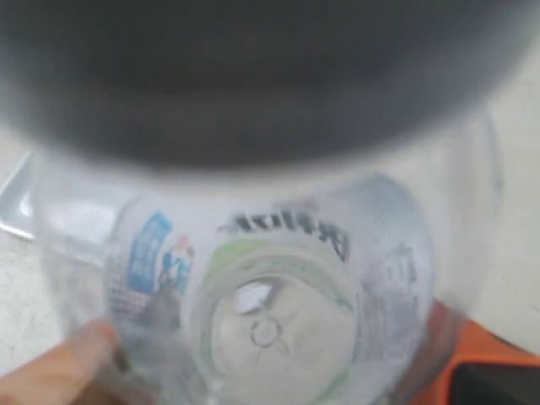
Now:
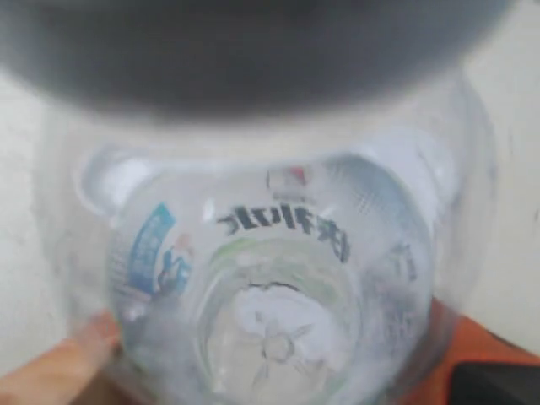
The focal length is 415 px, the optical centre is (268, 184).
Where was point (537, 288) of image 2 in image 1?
[437, 203]
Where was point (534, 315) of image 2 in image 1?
[441, 227]
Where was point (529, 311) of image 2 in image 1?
[435, 225]
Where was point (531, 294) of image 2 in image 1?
[432, 209]
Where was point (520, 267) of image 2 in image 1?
[416, 190]
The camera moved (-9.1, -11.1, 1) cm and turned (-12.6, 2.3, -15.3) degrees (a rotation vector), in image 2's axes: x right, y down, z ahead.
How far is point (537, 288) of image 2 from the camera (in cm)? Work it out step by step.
Same point in image 1: (437, 203)
Lens distortion: small
With the camera's turn undone = (437, 203) rotated by (12.6, -2.3, 15.3) degrees = (420, 154)
Parallax in y = 154 - 288 = -134 px
Pixels from centre = 154 - 184 = -30 px
Depth = (focal length * move down - pixels from centre * move ahead) / parallax = (415 * (-11.1) - (-30) * 1) / (-134) = (-4606.5 - (-30)) / (-134) = -4576.5 / (-134) = 34.2 cm
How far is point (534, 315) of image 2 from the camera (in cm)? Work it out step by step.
Same point in image 1: (441, 227)
Lens distortion: small
With the camera's turn undone = (441, 227) rotated by (12.6, -2.3, 15.3) degrees = (415, 178)
Parallax in y = 178 - 315 = -137 px
Pixels from centre = 178 - 184 = -6 px
Depth = (focal length * move down - pixels from centre * move ahead) / parallax = (415 * (-11.1) - (-6) * 1) / (-137) = (-4606.5 - (-6)) / (-137) = -4600.5 / (-137) = 33.6 cm
